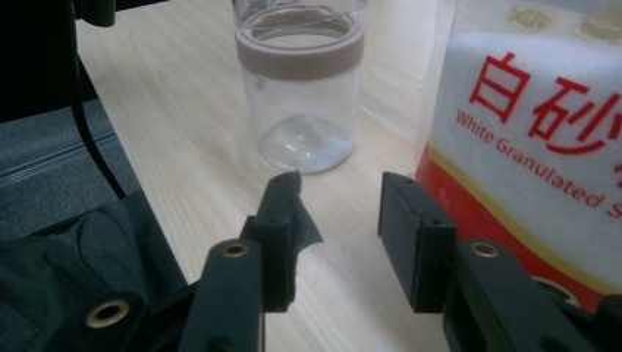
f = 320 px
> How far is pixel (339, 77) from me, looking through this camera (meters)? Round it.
0.19 m
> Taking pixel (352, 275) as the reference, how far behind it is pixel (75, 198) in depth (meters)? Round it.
0.87 m
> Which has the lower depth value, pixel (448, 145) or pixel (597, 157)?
pixel (597, 157)
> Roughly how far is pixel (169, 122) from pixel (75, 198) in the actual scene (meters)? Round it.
1.00 m
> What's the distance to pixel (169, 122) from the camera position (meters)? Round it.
0.29 m
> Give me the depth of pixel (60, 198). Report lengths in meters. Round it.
1.05 m
